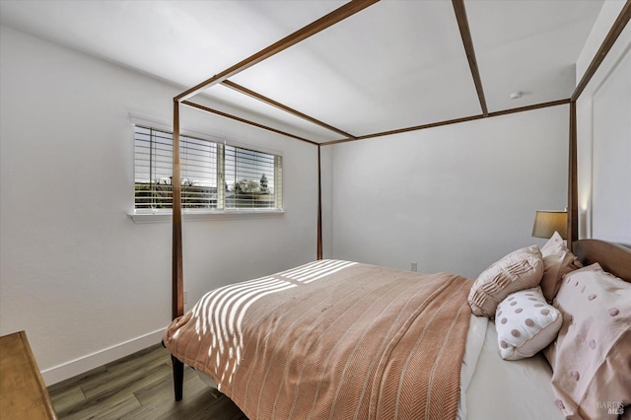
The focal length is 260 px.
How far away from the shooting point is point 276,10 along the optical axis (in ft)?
5.00

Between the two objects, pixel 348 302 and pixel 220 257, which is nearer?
pixel 348 302

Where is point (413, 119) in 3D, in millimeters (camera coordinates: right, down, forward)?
(1274, -1172, 3369)

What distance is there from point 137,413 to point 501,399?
6.35ft

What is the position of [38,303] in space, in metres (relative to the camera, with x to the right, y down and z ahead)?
(-1.92, 0.65, 1.80)

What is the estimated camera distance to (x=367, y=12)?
154 centimetres

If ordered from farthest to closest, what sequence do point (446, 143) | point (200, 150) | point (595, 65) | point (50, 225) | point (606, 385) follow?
point (446, 143) → point (200, 150) → point (50, 225) → point (595, 65) → point (606, 385)

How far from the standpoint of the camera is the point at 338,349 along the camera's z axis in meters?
1.09

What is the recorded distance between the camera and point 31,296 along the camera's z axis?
177cm

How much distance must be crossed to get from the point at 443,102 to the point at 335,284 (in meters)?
2.30

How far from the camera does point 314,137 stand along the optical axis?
4.26m

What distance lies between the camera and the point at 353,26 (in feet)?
5.42

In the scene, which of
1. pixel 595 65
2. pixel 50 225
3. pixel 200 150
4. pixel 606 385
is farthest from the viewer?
pixel 200 150

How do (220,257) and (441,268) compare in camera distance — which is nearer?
(220,257)

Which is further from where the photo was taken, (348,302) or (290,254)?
(290,254)

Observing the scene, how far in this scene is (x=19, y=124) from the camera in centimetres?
171

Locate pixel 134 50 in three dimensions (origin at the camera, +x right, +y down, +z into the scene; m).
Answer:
(-1.34, -1.18, 1.92)

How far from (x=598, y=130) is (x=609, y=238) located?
68 centimetres

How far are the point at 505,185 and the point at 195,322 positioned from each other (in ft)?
11.3

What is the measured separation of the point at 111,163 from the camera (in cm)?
210

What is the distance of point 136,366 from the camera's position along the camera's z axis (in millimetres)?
2053

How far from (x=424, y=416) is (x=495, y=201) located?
9.89 feet

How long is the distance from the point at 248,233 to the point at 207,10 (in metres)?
2.21
